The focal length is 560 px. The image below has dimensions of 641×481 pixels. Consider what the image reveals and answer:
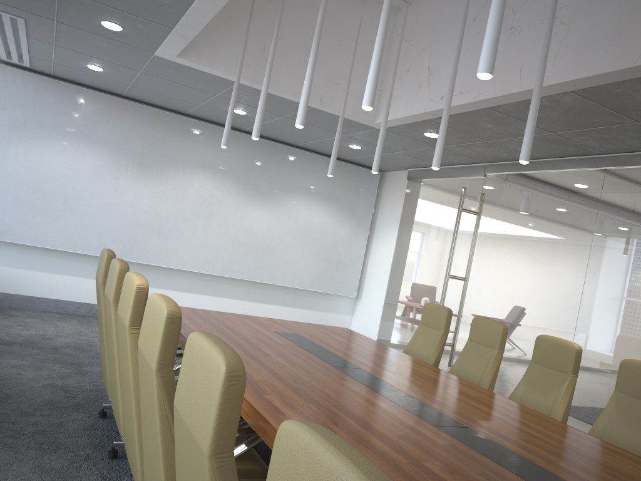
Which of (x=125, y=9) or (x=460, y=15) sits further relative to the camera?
(x=460, y=15)

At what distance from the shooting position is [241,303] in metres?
9.94

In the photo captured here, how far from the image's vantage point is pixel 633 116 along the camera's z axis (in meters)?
5.09

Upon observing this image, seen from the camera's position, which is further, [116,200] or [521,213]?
[116,200]

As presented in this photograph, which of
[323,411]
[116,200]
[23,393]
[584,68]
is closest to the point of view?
[323,411]

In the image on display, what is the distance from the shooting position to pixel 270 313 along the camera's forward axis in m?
10.2

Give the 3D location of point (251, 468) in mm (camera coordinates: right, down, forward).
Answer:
(-394, 1297, 3165)

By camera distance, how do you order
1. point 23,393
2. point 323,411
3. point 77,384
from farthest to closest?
1. point 77,384
2. point 23,393
3. point 323,411

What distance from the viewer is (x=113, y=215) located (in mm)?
8682

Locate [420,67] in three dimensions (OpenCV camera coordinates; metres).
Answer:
(1.17, -2.03, 6.50)

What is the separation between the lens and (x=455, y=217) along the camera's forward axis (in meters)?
8.78

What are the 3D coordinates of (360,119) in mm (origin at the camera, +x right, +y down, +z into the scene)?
(519, -1557, 7138)

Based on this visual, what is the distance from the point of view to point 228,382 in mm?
1486

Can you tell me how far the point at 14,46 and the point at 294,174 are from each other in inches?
185

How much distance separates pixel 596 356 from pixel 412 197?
14.6ft

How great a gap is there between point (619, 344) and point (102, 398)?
5.34 m

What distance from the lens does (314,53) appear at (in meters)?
4.23

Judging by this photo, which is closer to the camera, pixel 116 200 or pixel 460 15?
pixel 460 15

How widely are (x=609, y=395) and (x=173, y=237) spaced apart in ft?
21.6

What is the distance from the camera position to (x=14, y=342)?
254 inches

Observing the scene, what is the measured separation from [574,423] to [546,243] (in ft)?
7.17

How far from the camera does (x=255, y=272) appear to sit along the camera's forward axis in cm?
979

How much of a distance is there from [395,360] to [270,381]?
1914 millimetres
